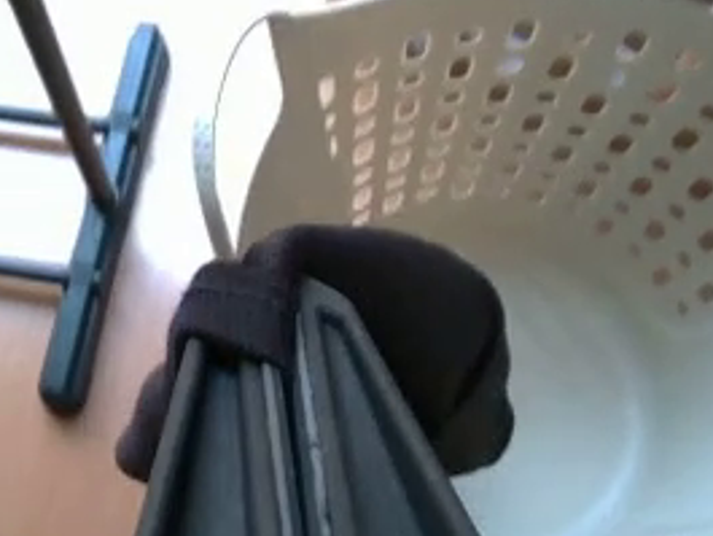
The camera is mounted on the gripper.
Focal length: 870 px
the point at [534, 181] distance from lens = 75 centimetres
the point at [526, 259] distance from lens = 81 centimetres
viewer distance to the point at [534, 332] = 80 centimetres
the point at [706, 257] z-depth = 72 centimetres
the point at [418, 179] depth estimate = 74 centimetres
closer: the point at [353, 6] or the point at [579, 526] = the point at [353, 6]
Euclidean distance the point at [418, 179] to the point at [353, 6] = 23 centimetres
